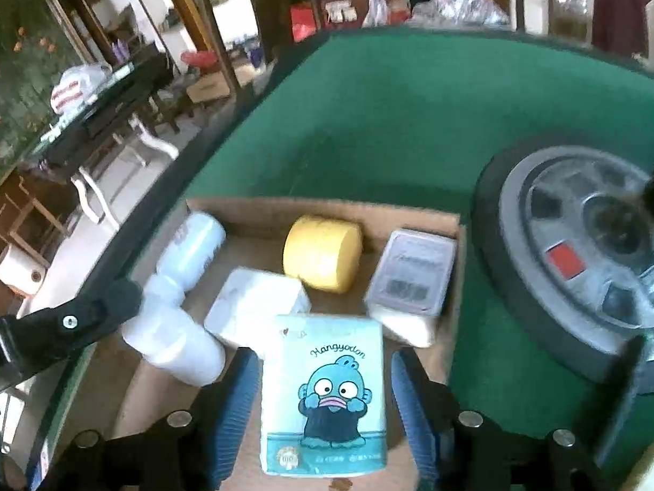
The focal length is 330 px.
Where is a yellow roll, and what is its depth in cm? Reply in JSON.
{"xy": [321, 254], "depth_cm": 17.8}
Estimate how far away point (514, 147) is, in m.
0.23
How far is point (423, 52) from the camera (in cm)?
36.7
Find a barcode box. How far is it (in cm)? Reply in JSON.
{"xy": [413, 278], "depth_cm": 15.1}
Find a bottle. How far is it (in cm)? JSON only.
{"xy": [179, 345], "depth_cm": 16.1}
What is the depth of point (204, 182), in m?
0.31
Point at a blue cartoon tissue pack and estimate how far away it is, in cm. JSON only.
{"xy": [323, 399], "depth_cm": 12.7}
